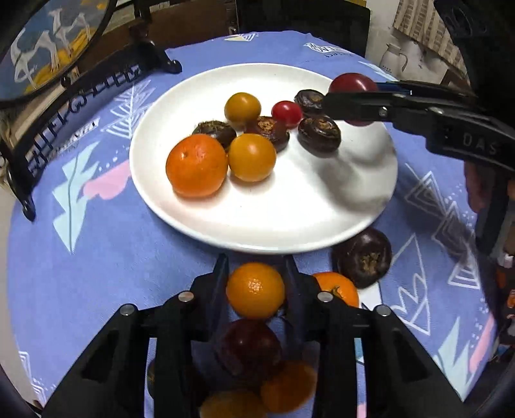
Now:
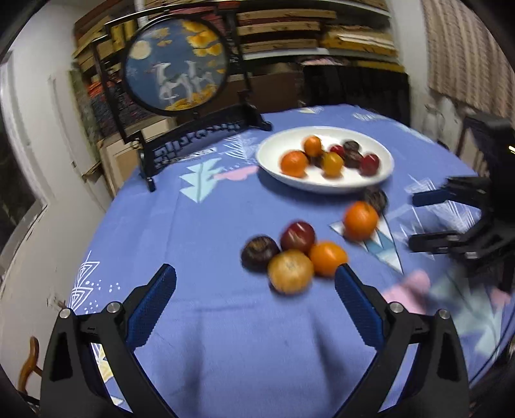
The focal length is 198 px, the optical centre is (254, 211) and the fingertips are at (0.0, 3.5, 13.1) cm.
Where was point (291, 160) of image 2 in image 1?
[185, 161]
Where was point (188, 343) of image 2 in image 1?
out of view
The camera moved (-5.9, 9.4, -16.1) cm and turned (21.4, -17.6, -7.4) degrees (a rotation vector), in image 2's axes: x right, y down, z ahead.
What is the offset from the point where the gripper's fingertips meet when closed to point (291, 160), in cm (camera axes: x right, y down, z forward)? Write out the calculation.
Match in image 1: (185, 161)
Lens distortion: small
With the camera's turn undone = (185, 161) rotated by (-21.4, 17.6, 7.4) degrees = (252, 233)
Disparity in y = 233 - 160 = 73 px
Pixels from centre = 233 - 211 = 22 px
Depth = (focal length × move down - pixels from centre × move ahead) / disparity = (198 × 9.4 - 22 × (-16.1)) / 73 = (1861.2 - (-354.2)) / 73 = 2215.4 / 73 = 30.3 cm
Right of the camera ≈ 5.8 cm
Down from the camera ≈ -8.1 cm
Offset = (right, down, depth) - fingertips = (5.8, -8.1, 30.3) - (0.0, 3.5, 13.1) = (5.8, -11.6, 17.2) cm
Between the fingers? no
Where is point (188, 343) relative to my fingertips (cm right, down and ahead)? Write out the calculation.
Match in image 1: out of view, so can't triangulate
Depth ≈ 15.2 cm
Right of the camera ≈ -6.4 cm
Down from the camera ≈ 12.7 cm
Offset = (right, down, depth) - fingertips = (-6.4, 12.7, 15.2) - (0.0, 3.5, 13.1) = (-6.4, 9.2, 2.1) cm
Between the fingers? no
